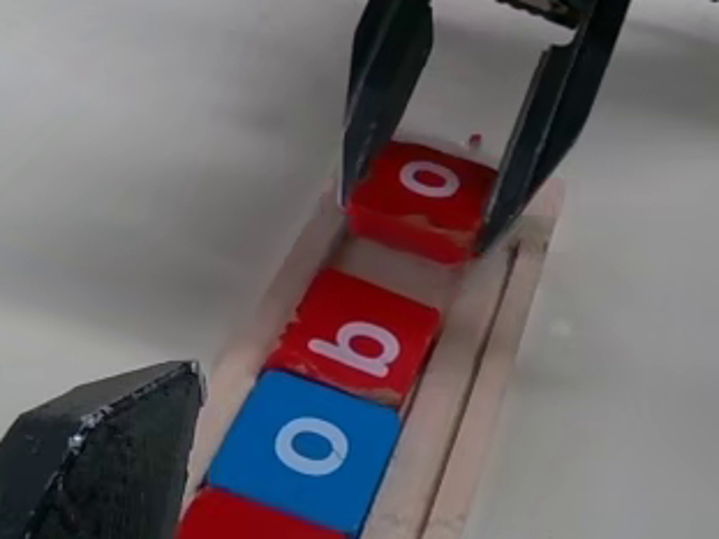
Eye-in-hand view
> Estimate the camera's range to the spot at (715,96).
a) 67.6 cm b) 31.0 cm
b) 31.0 cm
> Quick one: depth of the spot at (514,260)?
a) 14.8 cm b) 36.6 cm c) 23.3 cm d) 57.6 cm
c) 23.3 cm
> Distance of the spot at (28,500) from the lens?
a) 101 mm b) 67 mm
b) 67 mm
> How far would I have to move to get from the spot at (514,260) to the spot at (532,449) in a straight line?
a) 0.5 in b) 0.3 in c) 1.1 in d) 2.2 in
d) 2.2 in
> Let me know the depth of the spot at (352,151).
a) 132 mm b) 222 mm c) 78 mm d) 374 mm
b) 222 mm
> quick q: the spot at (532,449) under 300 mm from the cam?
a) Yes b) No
a) Yes
